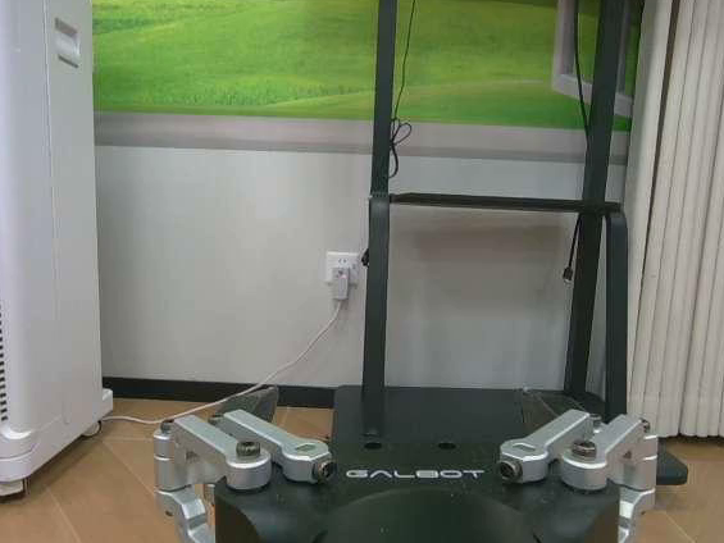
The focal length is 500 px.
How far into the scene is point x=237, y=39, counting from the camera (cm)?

126.9

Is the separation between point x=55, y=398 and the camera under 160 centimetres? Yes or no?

Yes

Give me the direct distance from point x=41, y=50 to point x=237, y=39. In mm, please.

496

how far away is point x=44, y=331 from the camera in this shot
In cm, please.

91.7

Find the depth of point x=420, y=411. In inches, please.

46.0

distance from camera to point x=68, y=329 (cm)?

99.4

